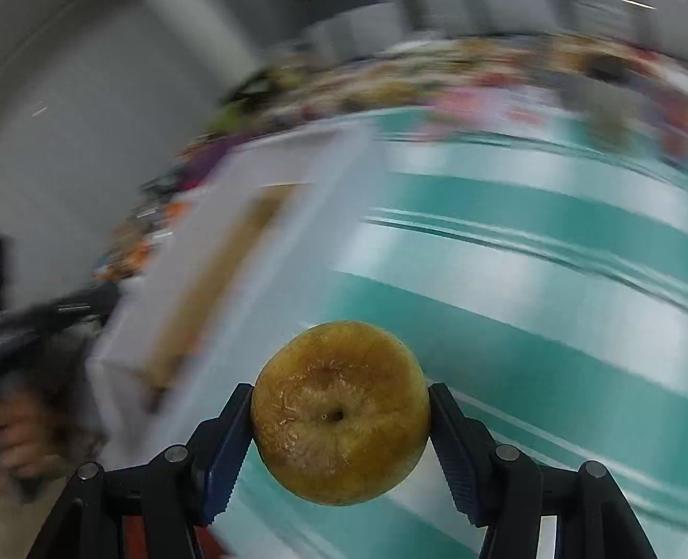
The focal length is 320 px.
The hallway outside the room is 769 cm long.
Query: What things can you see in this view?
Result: A round yellow-brown fruit, black gripper fingers, a white box, a striped cloth, and a blurry pile of colourful items
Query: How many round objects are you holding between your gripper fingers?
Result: One
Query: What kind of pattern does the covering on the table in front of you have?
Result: Green and white stripes
Query: Camera-to-yellow fruit at 340,411 range? Answer in centimeters.
Result: 9.5
Query: For this image, determine the depth of the green checked cloth at 570,312. Answer in centimeters.
Result: 22.8
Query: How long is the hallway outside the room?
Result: 769 cm
Query: Which has the larger depth value, the spot at pixel 382,189 or the spot at pixel 498,389?
Result: spot at pixel 382,189
Query: Would you say the spot at pixel 165,247 lies more than 100 centimetres from where the camera is?
Result: no
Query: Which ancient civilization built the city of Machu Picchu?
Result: The Inca
